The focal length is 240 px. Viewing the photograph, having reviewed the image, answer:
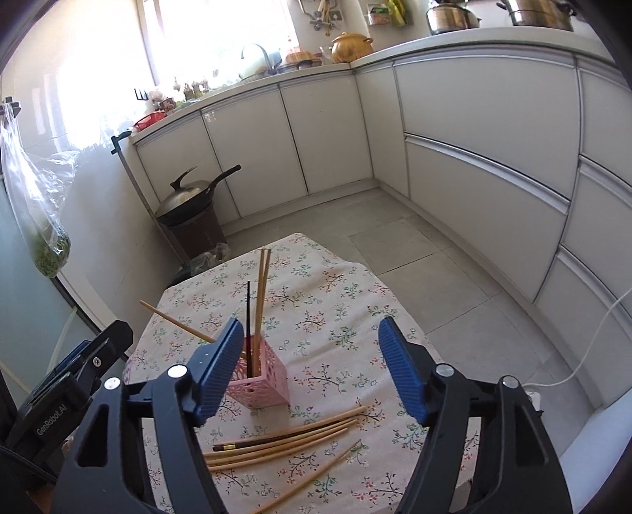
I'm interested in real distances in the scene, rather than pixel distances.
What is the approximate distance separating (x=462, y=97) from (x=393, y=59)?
0.38m

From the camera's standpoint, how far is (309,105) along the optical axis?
1.05 meters

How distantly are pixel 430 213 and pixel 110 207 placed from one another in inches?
51.02

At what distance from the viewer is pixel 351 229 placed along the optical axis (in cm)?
113.6

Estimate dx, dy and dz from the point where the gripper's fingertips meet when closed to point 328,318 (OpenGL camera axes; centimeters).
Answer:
(2.9, -6.6, -30.3)

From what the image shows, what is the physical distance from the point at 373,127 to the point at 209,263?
1.01m

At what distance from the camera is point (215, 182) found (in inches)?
35.92

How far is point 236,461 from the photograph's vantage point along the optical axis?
24.9 cm

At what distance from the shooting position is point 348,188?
1376mm

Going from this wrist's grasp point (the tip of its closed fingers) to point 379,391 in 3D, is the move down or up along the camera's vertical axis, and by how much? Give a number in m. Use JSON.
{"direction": "down", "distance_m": 0.146}

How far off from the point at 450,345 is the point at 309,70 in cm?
129.1

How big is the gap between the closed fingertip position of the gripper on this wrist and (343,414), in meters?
0.23

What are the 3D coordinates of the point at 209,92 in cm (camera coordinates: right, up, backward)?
(-72.4, 119.0, -130.0)

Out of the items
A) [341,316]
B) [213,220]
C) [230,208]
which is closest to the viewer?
[341,316]

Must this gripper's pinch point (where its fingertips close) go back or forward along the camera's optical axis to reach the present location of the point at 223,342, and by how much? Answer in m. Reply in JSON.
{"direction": "back", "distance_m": 0.030}

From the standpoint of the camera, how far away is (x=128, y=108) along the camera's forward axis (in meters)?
0.85

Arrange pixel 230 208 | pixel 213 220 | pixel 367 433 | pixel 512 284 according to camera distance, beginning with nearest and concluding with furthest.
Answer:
pixel 367 433
pixel 512 284
pixel 213 220
pixel 230 208

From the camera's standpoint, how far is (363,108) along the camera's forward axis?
3.565 feet

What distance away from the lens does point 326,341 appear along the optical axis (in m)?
0.39

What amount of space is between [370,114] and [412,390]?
4.219 ft

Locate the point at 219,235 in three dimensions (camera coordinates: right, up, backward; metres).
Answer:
(-0.448, 0.125, -1.118)

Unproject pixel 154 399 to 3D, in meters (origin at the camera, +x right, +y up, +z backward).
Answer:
(-0.054, -0.047, -0.061)

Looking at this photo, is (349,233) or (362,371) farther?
(349,233)

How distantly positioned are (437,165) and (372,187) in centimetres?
67.5

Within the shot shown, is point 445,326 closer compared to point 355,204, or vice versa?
point 445,326

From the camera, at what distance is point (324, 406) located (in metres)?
0.30

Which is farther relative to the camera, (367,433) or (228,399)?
(228,399)
